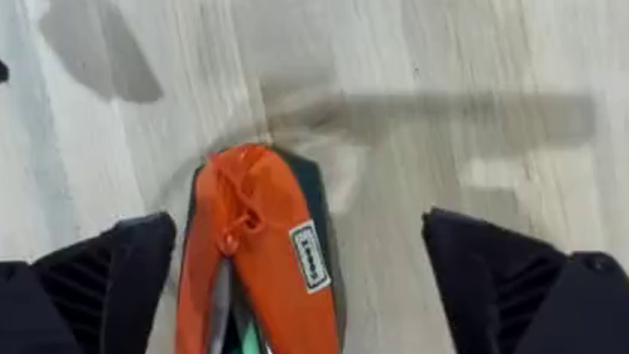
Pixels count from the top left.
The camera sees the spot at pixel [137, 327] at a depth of 17 cm.
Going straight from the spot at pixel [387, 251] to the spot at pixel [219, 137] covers 13 cm.
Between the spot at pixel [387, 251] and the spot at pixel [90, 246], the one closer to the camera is the spot at pixel [90, 246].
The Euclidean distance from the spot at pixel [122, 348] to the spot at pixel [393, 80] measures 23 cm.
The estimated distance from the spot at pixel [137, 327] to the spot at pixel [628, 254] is 29 cm.
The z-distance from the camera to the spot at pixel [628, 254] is 33 cm.
